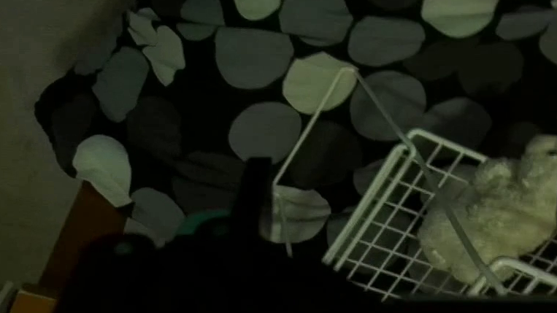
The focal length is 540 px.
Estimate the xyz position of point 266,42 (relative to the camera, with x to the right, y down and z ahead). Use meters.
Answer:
(-0.013, -0.133, 0.616)

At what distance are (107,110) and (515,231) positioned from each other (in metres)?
0.583

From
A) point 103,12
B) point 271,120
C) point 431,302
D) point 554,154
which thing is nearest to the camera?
point 431,302

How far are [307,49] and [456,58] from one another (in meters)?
0.179

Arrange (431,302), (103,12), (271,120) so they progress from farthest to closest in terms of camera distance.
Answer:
(103,12) → (271,120) → (431,302)

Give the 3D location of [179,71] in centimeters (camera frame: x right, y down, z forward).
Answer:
(-12.7, -11.2, 69.9)

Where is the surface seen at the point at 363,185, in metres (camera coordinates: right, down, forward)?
(0.113, 0.039, 0.710)

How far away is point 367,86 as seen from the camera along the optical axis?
0.644 m

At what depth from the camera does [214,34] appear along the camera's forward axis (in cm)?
64.7

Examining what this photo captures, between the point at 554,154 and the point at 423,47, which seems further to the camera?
the point at 423,47

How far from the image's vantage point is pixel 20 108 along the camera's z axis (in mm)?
1500

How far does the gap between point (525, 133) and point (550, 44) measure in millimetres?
126

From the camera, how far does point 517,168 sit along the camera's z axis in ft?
1.654

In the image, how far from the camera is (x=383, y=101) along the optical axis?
0.650 m

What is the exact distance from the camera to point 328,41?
1.959 ft

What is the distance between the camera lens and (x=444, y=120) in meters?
0.659

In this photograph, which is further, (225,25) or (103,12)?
(103,12)

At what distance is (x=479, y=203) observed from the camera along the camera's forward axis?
50.3 cm

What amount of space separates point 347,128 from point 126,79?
337mm

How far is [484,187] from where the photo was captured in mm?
512

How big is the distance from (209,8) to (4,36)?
95.9cm

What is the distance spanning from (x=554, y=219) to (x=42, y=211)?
1578 millimetres

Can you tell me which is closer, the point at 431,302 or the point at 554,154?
the point at 431,302
